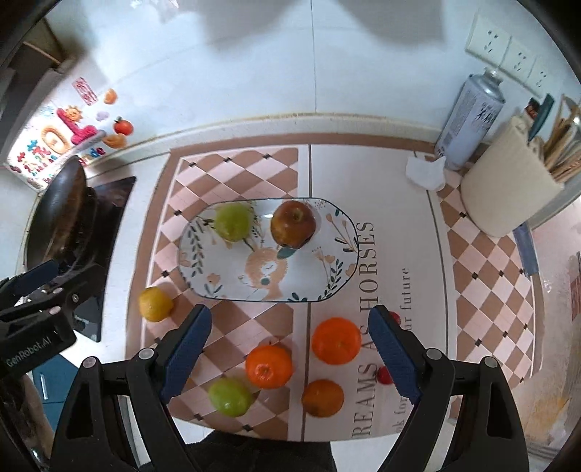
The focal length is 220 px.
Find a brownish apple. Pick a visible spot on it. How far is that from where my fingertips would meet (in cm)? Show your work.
Where the fingertips would meet: pixel (290, 308), depth ≈ 12.9 cm
Brownish apple: pixel (293, 223), depth ≈ 29.4 cm
Forward = object depth - fingertip depth = 29.4 - 12.9 = 16.5 cm
Right of the fingertips ≈ 0.5 cm
Down from the fingertips ≈ -6.7 cm
Total distance = sqrt(forward^2 + right^2 + down^2) = sqrt(16.5^2 + 0.5^2 + (-6.7)^2) = 17.8 cm
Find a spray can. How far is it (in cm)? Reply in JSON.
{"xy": [464, 128], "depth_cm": 26.9}
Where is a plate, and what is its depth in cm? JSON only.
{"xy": [251, 269], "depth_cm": 33.3}
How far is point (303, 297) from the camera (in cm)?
29.5
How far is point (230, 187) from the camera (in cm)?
39.8
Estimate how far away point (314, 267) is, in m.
0.325
